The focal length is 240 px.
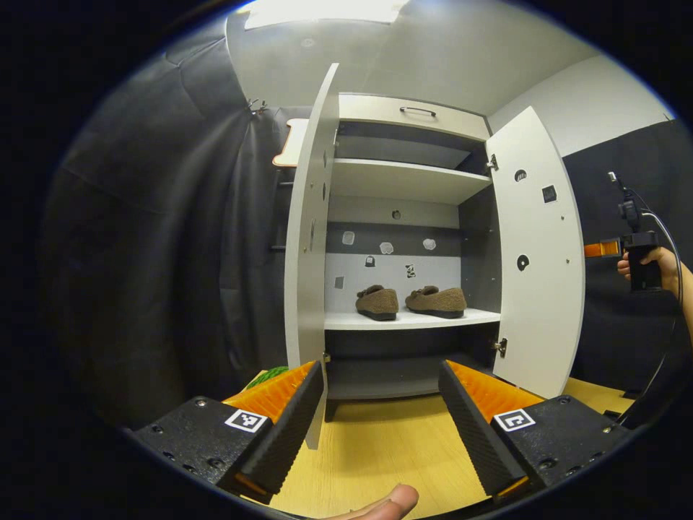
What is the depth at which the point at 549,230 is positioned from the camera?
33.6 centimetres

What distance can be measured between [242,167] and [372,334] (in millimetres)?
922

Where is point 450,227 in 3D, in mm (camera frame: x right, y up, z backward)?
(401, 149, -827)

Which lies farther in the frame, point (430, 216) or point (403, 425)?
point (430, 216)

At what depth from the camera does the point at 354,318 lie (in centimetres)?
58.1

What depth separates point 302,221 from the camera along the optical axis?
259mm

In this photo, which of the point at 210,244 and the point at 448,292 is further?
the point at 210,244

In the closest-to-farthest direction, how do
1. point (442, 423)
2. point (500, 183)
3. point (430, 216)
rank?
point (442, 423) → point (500, 183) → point (430, 216)

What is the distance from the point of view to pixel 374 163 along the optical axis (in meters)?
0.571

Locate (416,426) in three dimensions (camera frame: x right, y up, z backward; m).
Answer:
(0.154, -0.478, -0.416)

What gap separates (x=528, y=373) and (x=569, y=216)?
40.6 cm

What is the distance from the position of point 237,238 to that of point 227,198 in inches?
7.66

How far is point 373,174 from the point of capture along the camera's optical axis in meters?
0.632

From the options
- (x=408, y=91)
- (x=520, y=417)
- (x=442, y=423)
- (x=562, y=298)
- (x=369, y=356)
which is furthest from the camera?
(x=408, y=91)

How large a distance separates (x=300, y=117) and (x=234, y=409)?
46.60 inches

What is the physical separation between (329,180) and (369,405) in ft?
2.296

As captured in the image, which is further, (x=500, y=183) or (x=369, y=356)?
(x=369, y=356)

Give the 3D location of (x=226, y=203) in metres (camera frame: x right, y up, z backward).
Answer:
(-0.483, 0.251, -0.801)

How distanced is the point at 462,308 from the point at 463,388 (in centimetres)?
48.1

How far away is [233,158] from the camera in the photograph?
2.660ft

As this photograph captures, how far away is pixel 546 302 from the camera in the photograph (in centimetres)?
33.5

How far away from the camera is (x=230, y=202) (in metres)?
0.813

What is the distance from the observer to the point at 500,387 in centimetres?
8.4
